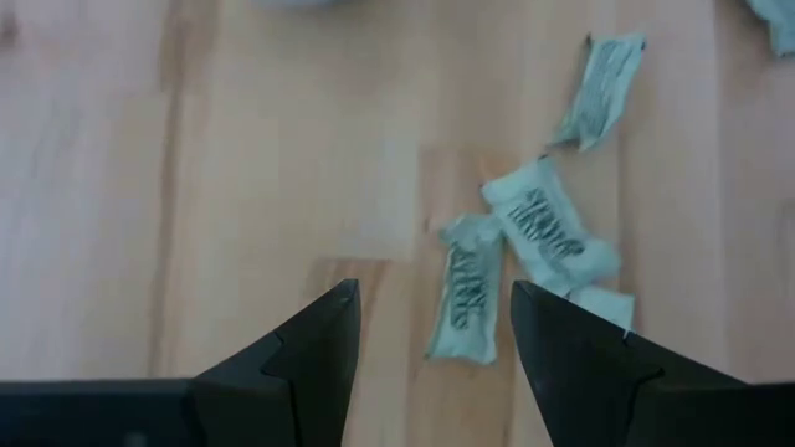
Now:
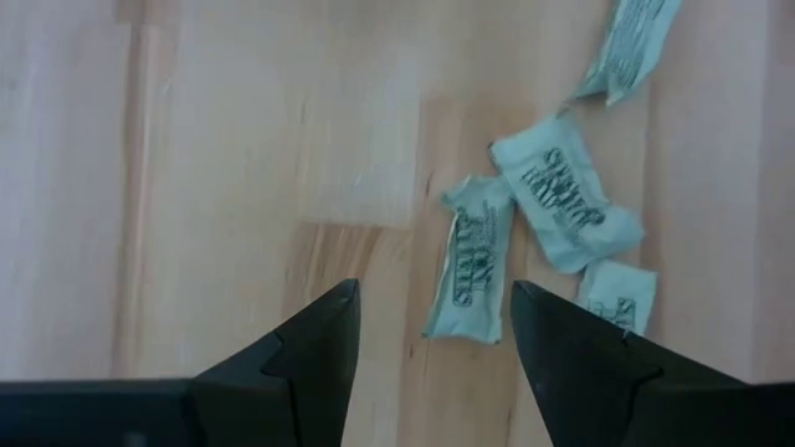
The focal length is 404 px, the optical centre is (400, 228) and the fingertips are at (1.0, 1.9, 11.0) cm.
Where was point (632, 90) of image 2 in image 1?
[602, 137]
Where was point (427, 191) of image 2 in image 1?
[426, 229]
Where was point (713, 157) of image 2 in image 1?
[679, 194]
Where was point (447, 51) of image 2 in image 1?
[440, 107]
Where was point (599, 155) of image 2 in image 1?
[577, 194]
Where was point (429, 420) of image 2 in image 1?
[432, 436]
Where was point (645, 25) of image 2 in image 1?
[609, 82]
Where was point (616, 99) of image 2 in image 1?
[587, 146]
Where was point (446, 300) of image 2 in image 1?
[445, 325]
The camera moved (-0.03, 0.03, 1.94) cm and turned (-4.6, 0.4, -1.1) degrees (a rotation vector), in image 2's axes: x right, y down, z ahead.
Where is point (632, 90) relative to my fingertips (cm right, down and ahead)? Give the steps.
In image 1: (602, 137)
Lens distortion: small
Without the rotation = (602, 137) rotated by (4.6, -0.4, 1.1) degrees = (605, 107)
Parallax in x = 605 - 632 = -27 px
Pixels from centre = 605 - 400 = 205 px
Depth = (focal length * move right - pixels from centre * move ahead) / parallax = (404 * (-0.03) - 205 * 1.94) / (-27) = (-12.12 - 397.7) / (-27) = -409.82 / (-27) = 15.2 cm
Right of the camera = (x - centre x) * depth / focal length = (632 - 400) * 15.2 / 404 = 8.7 cm
Down from the camera = (y - centre y) * depth / focal length = (90 - 228) * 15.2 / 404 = -5.2 cm
Offset = (right, down, depth) - fingertips = (8.7, -5.2, 15.2) - (1.0, 1.9, 11.0) = (7.7, -7.1, 4.2) cm
If I closed now, would that point be between the fingertips? no
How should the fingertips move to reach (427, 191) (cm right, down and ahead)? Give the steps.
In image 1: (426, 229)
Lens distortion: small
Without the rotation = (426, 229) rotated by (4.6, -0.4, 1.1) degrees = (424, 197)
Parallax in y = 197 - 191 = 6 px, too small to triangulate
Depth ~ 14.5 cm
Right of the camera = (x - centre x) * depth / focal length = (427 - 400) * 14.5 / 404 = 1.0 cm
Down from the camera = (y - centre y) * depth / focal length = (191 - 228) * 14.5 / 404 = -1.3 cm
Offset = (right, down, depth) - fingertips = (1.0, -1.3, 14.5) - (1.0, 1.9, 11.0) = (0.0, -3.2, 3.5) cm
If I closed now, would that point be between the fingertips? no
